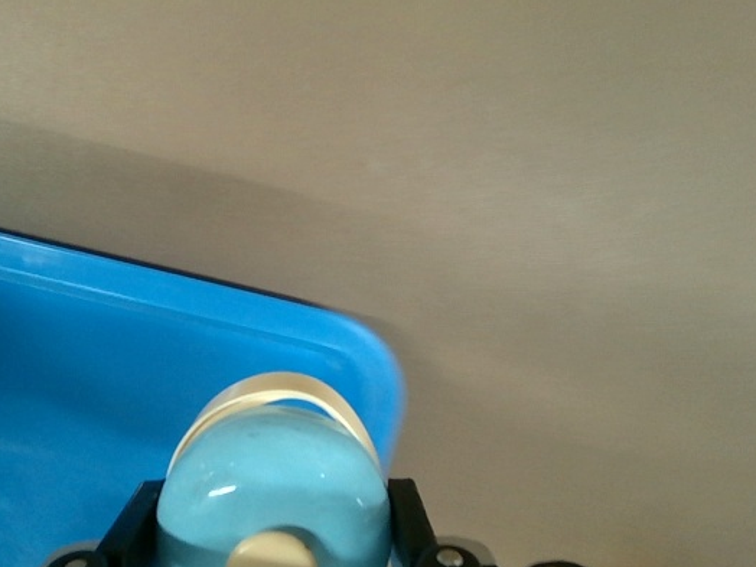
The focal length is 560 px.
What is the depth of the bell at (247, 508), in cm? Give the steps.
Real size ≈ 5.5 cm
Endpoints: (157, 510), (388, 505)
Size in the image = √((388 - 157)² + (510 - 505)²) = 231 px
Depth = focal length · real size / size in the image = 560 · 5.5 / 231 = 13.3 cm
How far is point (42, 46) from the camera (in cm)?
23.1
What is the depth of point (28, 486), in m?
0.262
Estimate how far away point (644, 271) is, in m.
0.249
